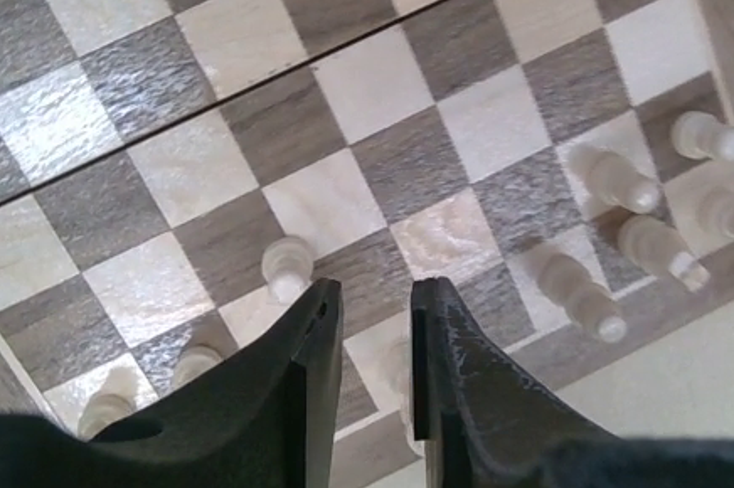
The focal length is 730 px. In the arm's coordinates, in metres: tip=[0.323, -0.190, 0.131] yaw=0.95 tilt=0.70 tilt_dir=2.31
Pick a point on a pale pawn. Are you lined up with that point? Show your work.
Pale pawn: pixel (569, 286)
Spot straight below the gripper: (350, 209)
Gap right in the picture ≈ 0.071 m
Gap up in the picture ≈ -0.025 m
Picture right, in the arm's axes = (cos(yaw), sin(yaw)) = (cos(0.95), sin(0.95)) = (0.582, 0.813)
Picture up, in the arm's axes = (-sin(yaw), cos(yaw)) = (-0.813, 0.582)
Move = gap right * picture right + gap up * picture up = 0.071 * (0.582, 0.813) + (-0.025) * (-0.813, 0.582) = (0.062, 0.043) m
Target = tip + move = (0.323, -0.190) + (0.062, 0.043) = (0.385, -0.147) m
Distance to move = sqrt(0.062^2 + 0.043^2) = 0.075 m
Lined up (within 0.02 m)? 0.075 >= 0.02, so no
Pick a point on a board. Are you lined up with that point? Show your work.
Board: pixel (59, 42)
Spot straight below the gripper: (350, 209)
Gap right in the picture ≈ -0.085 m
Gap up in the picture ≈ 0.051 m
Picture right, in the arm's axes = (cos(yaw), sin(yaw)) = (cos(0.95), sin(0.95)) = (0.582, 0.813)
Picture up, in the arm's axes = (-sin(yaw), cos(yaw)) = (-0.813, 0.582)
Move = gap right * picture right + gap up * picture up = -0.085 * (0.582, 0.813) + 0.051 * (-0.813, 0.582) = (-0.091, -0.039) m
Target = tip + move = (0.323, -0.190) + (-0.091, -0.039) = (0.232, -0.229) m
Distance to move = sqrt((-0.091)^2 + (-0.039)^2) = 0.099 m
Lined up (within 0.02 m)? 0.099 >= 0.02, so no
